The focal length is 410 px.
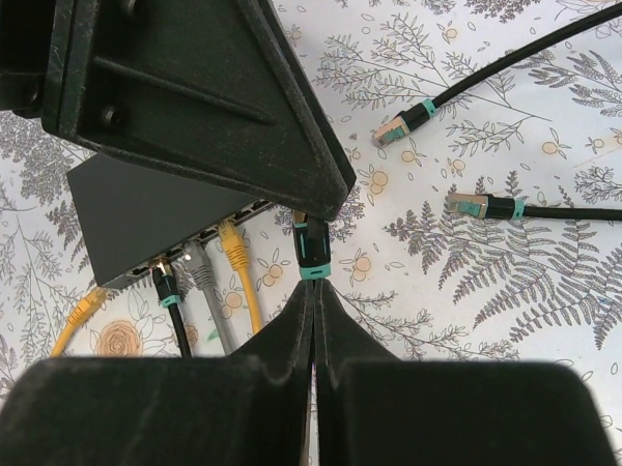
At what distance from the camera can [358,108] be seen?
294 mm

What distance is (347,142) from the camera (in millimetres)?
290

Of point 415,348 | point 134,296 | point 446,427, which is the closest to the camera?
point 446,427

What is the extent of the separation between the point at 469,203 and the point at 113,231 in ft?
0.806

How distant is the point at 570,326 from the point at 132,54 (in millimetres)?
253

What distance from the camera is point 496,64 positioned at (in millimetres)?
270

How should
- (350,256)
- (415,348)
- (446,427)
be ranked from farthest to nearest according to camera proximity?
(350,256) > (415,348) > (446,427)

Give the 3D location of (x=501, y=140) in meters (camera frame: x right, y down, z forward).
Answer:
(0.124, -0.060, 0.262)

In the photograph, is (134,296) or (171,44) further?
(134,296)

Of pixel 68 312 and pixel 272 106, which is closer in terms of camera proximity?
pixel 272 106

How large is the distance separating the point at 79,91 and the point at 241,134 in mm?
42

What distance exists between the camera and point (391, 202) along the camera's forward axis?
273 mm

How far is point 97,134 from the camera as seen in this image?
4.45 inches

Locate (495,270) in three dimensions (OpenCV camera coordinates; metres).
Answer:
(0.113, 0.023, 0.247)

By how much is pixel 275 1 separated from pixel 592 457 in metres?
0.371

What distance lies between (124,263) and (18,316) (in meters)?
0.127

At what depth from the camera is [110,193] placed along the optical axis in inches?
11.98

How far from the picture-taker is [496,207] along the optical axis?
0.243m

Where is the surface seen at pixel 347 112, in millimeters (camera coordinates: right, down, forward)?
(27, -87, 295)

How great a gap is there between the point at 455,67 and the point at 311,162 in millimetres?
207

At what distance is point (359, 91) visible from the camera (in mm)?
296

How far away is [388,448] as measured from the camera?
0.098 ft

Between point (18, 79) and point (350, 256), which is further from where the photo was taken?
point (350, 256)
